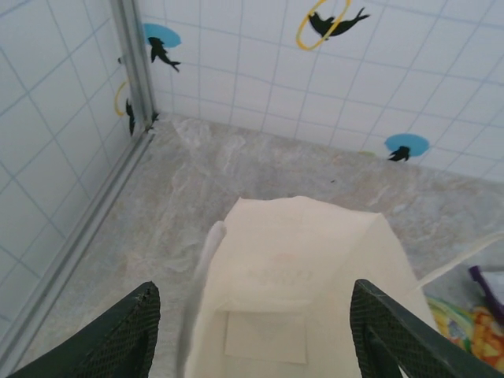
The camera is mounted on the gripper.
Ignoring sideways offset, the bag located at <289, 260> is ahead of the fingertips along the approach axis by 7.2 in.
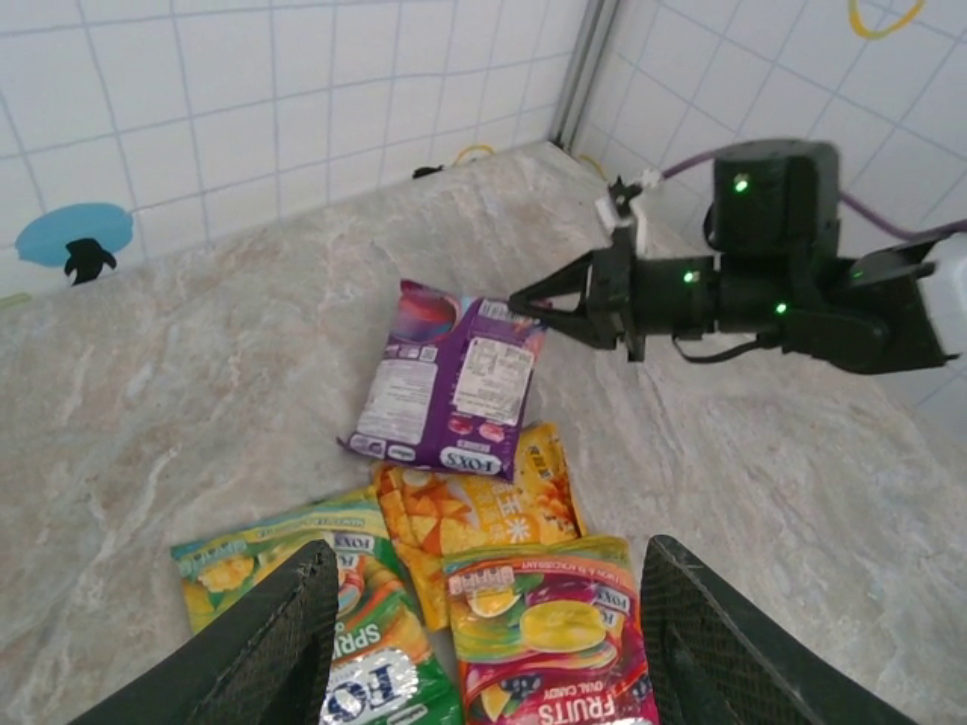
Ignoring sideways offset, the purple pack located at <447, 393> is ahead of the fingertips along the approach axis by 12.2 in.
